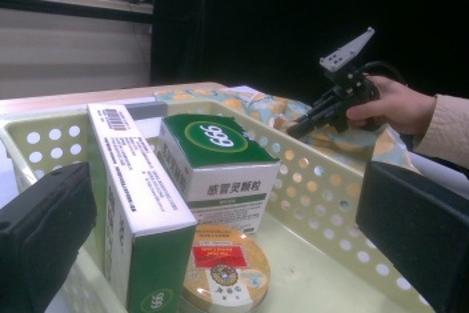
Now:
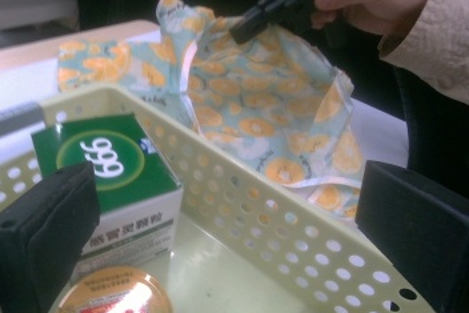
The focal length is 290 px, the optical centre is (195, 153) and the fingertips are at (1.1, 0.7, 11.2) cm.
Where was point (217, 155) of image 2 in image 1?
[302, 148]
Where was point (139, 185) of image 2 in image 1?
[246, 154]
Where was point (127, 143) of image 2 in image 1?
[232, 132]
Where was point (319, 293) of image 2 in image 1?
[400, 281]
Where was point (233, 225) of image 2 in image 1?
[313, 215]
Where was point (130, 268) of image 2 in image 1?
[228, 229]
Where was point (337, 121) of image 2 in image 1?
[395, 156]
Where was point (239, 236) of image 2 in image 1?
[318, 226]
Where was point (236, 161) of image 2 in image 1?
[319, 152]
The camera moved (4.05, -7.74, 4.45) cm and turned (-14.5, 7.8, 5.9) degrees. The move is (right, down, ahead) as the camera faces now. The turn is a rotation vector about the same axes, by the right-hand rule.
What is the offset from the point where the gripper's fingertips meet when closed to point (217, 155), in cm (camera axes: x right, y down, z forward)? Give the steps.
Same point in image 1: (302, 148)
Lens distortion: small
Without the rotation = (302, 148) rotated by (14.5, -7.8, -5.9) degrees = (257, 65)
Shift in y = 65 − 155 = -90 px
Pixels from centre = 65 − 153 = -88 px
Depth = (focal length × move down − pixels from centre × move ahead) / shift = (290 × (-7.74) − (-88) × 4.45) / (-90) = (-2244.6 − (-391.6)) / (-90) = -1853 / (-90) = 20.6 cm
Right of the camera = (x − centre x) × depth / focal length = (217 − 195) × 20.6 / 290 = 1.6 cm
Down from the camera = (y − centre y) × depth / focal length = (155 − 153) × 20.6 / 290 = 0.1 cm
From the fingertips = (right, down, depth) − fingertips = (1.6, 0.1, 20.6) − (1.1, 0.7, 11.2) = (0.5, -0.6, 9.4) cm
Between the fingers? no
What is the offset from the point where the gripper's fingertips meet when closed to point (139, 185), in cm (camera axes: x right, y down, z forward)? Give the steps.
Same point in image 1: (246, 154)
Lens distortion: small
Without the rotation = (246, 154) rotated by (14.5, -7.8, -5.9) degrees = (203, 76)
Shift in y = 76 − 185 = -109 px
Pixels from centre = 76 − 153 = -77 px
Depth = (focal length × move down − pixels from centre × move ahead) / shift = (290 × (-7.74) − (-77) × 4.45) / (-109) = (-2244.6 − (-342.65)) / (-109) = -1901.95 / (-109) = 17.4 cm
Right of the camera = (x − centre x) × depth / focal length = (139 − 195) × 17.4 / 290 = -3.4 cm
Down from the camera = (y − centre y) × depth / focal length = (185 − 153) × 17.4 / 290 = 1.9 cm
From the fingertips = (right, down, depth) − fingertips = (-3.4, 1.9, 17.4) − (1.1, 0.7, 11.2) = (-4.5, 1.2, 6.2) cm
Between the fingers? no
